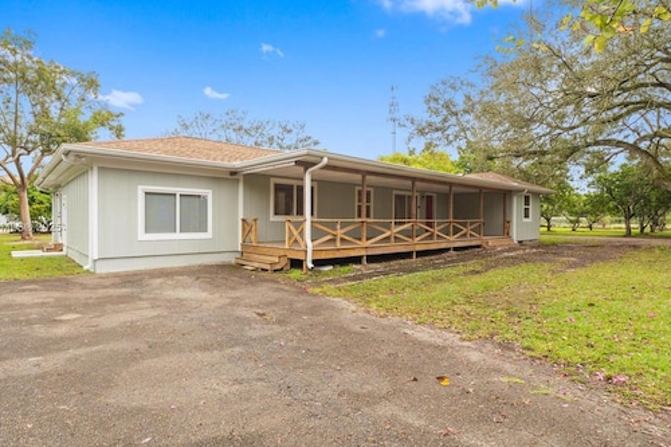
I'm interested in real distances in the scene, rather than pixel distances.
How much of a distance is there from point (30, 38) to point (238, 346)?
2316 cm

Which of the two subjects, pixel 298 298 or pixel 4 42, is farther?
pixel 4 42

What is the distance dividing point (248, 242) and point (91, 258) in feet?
12.4

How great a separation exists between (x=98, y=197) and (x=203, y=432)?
301 inches

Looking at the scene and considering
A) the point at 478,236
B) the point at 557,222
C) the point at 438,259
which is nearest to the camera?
the point at 438,259

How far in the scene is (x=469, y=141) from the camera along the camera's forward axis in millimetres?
16131

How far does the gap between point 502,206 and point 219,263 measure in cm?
1298

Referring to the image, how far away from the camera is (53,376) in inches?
128

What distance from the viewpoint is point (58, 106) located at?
2032 cm

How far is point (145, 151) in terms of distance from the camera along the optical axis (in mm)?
9334

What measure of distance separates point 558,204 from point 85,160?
3132 cm

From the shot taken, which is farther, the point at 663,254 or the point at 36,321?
the point at 663,254

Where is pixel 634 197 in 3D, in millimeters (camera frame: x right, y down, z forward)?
(17593, -1488, 23952)

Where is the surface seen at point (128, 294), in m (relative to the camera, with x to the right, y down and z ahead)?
(-3.59, 1.23, 6.61)

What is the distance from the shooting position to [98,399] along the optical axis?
2.86 meters

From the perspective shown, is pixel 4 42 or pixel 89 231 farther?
pixel 4 42

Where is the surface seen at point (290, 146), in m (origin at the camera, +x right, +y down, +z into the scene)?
(-4.19, -7.01, 35.94)

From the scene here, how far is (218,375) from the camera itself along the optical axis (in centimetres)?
340

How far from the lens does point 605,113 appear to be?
1304cm

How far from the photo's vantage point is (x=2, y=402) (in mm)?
2766

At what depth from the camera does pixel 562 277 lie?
28.8ft

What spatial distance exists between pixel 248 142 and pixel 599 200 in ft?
87.6

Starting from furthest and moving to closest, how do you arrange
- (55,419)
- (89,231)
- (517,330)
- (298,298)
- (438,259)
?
(438,259)
(89,231)
(298,298)
(517,330)
(55,419)
